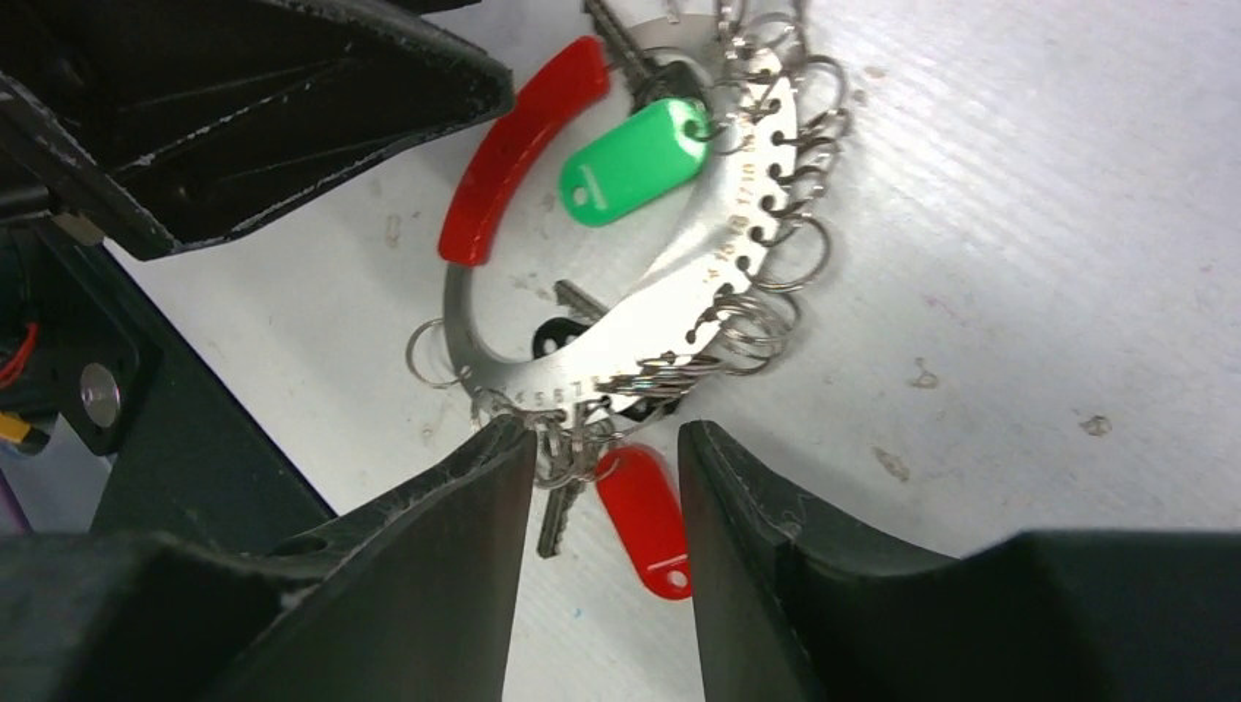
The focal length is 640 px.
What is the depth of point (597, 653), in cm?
20.6
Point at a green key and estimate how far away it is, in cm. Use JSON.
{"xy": [644, 157], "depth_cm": 17.4}
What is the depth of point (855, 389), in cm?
16.4
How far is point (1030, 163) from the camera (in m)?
0.143
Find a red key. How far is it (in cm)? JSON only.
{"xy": [635, 490], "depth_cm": 18.8}
